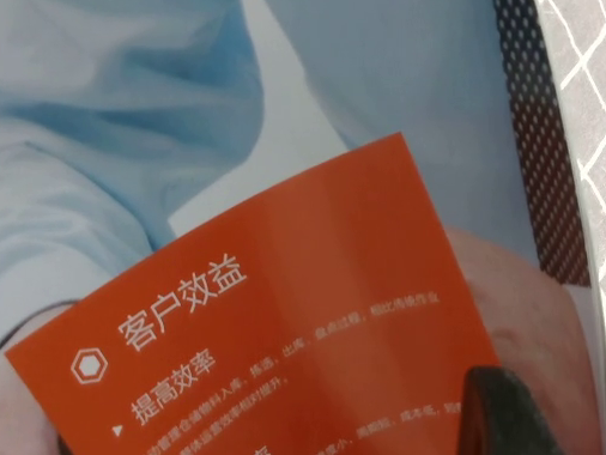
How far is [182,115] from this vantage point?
0.659 feet

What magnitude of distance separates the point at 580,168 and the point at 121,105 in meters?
0.235

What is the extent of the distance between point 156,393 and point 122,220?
4.4cm

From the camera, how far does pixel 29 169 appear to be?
0.551 ft

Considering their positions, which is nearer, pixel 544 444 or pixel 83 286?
pixel 544 444

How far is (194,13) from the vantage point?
21.1 centimetres

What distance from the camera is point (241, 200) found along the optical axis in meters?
0.207

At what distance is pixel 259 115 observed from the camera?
0.219 meters

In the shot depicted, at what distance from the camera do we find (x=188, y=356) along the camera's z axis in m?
0.184

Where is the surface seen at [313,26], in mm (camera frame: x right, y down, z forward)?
(3, -65, 237)

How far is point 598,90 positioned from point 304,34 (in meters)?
0.200

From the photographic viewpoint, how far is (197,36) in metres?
0.210

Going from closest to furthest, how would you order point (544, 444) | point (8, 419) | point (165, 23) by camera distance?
point (544, 444) < point (8, 419) < point (165, 23)

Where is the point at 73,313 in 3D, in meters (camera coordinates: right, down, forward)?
(-0.053, 0.020, 0.167)

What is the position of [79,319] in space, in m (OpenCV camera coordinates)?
(-0.052, 0.021, 0.167)

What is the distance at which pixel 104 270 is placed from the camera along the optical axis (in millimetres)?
175

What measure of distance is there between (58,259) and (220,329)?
0.155ft

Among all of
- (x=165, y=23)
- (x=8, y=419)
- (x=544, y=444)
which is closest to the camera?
(x=544, y=444)

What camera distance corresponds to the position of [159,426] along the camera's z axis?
0.175 metres

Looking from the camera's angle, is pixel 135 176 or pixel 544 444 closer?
pixel 544 444

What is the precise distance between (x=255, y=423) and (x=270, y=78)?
0.104 meters

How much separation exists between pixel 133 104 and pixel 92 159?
2.1 centimetres
